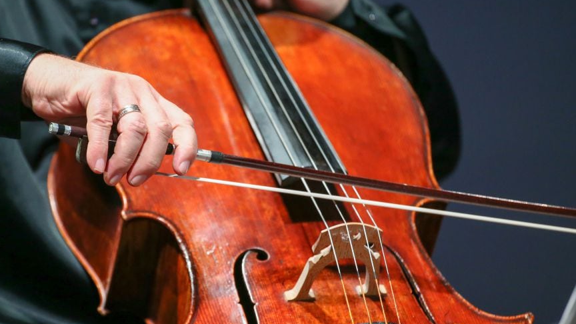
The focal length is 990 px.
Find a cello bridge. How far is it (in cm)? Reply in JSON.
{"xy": [342, 251], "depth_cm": 92.9}
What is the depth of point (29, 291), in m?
1.18
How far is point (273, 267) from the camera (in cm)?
94.5
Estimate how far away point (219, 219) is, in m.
1.00
